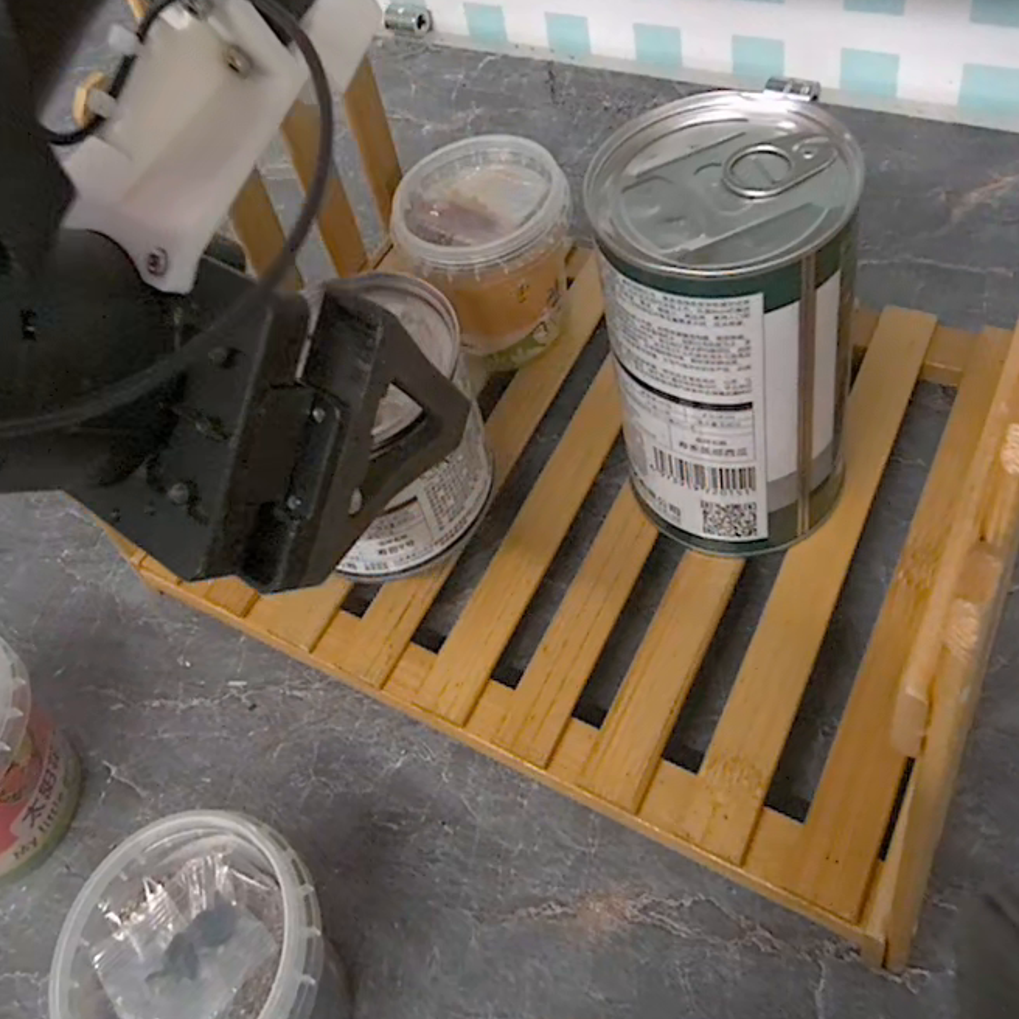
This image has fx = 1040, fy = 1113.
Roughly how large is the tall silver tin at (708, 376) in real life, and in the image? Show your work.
True size ≈ 14.1 cm
Edge pixels: (698, 551), (726, 90)
Apparent size = √((726 - 698)² + (551 - 90)²) = 462 px
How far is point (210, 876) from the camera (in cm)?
28.3
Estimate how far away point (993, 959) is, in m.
0.093
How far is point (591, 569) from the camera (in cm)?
36.9
